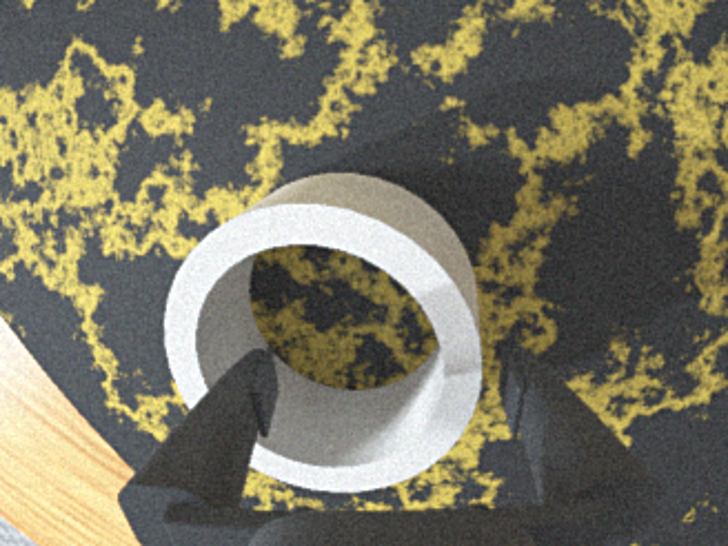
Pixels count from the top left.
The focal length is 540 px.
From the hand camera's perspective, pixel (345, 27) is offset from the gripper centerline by 4.0 inches up.
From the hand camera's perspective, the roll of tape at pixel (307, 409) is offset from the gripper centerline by 1.2 inches down.
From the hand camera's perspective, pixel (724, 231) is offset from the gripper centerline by 1.5 inches up.
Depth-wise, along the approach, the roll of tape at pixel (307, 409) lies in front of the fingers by 0.7 inches.
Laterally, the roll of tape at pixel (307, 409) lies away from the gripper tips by 1.2 inches left.
